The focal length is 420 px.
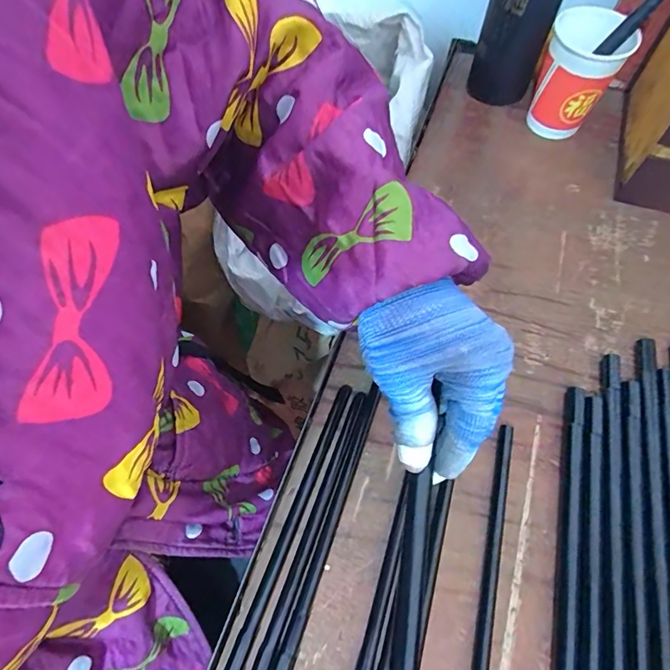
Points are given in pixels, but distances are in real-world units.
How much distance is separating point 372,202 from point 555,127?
33.5cm

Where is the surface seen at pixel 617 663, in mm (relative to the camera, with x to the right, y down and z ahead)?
(158, 183, 229)

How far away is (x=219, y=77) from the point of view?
8.81 inches

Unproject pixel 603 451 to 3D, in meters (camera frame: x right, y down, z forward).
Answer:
(0.179, 0.079, 0.281)

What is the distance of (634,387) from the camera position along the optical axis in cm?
30.0

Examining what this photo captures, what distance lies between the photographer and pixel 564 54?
1.271 ft

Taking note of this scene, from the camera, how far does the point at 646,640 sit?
234 mm

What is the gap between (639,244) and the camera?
0.381 meters

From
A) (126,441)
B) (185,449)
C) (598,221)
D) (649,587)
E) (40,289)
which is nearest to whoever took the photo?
(40,289)

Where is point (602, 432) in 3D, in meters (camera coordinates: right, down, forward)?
(0.181, 0.066, 0.285)

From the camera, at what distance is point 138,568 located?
0.291 metres

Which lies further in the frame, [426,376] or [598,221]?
[598,221]

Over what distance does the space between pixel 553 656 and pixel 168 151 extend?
0.353 metres

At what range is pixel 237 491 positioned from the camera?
36.5 cm

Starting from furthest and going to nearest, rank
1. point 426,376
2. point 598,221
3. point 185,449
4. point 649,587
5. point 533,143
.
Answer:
point 533,143 → point 598,221 → point 185,449 → point 649,587 → point 426,376

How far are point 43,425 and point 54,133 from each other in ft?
0.322

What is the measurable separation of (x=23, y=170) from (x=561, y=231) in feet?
1.284

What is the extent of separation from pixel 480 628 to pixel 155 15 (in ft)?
1.198

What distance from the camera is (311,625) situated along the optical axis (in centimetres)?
23.9

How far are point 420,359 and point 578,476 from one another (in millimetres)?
165

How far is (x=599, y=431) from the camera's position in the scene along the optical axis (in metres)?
0.284

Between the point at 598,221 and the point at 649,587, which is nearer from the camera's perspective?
the point at 649,587

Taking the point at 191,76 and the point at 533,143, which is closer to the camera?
the point at 191,76
